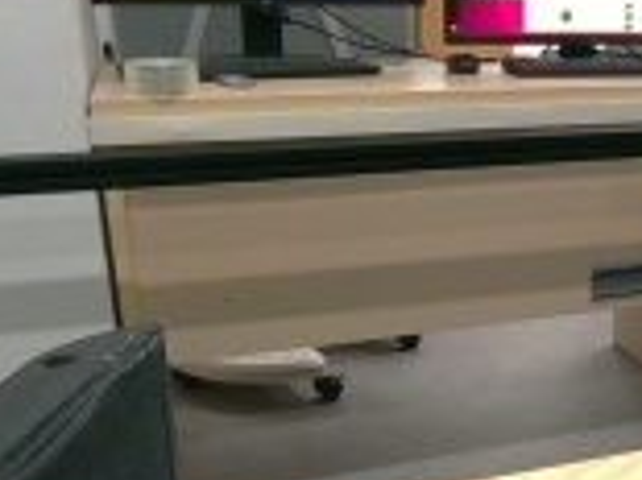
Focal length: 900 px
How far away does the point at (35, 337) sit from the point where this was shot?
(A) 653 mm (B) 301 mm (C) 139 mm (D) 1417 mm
D
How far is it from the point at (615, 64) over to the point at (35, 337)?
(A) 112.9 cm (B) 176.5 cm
A
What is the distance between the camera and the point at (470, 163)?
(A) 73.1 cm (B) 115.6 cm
B
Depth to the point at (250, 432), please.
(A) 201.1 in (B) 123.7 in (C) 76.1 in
C
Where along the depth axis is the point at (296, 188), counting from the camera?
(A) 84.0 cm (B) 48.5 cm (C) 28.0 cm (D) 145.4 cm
D
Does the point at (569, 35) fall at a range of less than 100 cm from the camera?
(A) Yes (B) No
B
